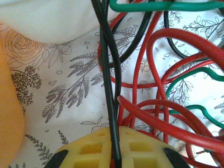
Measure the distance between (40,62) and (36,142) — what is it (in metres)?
0.067

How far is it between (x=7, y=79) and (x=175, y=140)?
0.136 m

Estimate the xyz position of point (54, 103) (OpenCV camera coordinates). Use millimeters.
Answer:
(-49, 16, 112)

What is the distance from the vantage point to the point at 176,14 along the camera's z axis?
115mm

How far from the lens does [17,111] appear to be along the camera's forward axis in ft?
0.330

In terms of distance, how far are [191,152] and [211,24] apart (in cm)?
10.1

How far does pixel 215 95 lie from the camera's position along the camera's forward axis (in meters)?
0.102

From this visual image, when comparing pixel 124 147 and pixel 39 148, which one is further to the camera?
pixel 39 148

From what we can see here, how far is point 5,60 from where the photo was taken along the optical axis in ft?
0.373

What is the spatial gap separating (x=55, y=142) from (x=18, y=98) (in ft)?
0.166

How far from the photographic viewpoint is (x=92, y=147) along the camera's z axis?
7.3 centimetres

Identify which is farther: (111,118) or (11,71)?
(11,71)

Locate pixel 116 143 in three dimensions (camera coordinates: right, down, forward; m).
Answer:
(0.001, 0.027, 0.062)

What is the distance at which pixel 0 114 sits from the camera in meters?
0.085

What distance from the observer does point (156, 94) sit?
0.342ft

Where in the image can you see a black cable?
(108, 80)

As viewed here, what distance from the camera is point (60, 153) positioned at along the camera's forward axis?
0.204 ft

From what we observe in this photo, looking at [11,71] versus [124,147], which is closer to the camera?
[124,147]
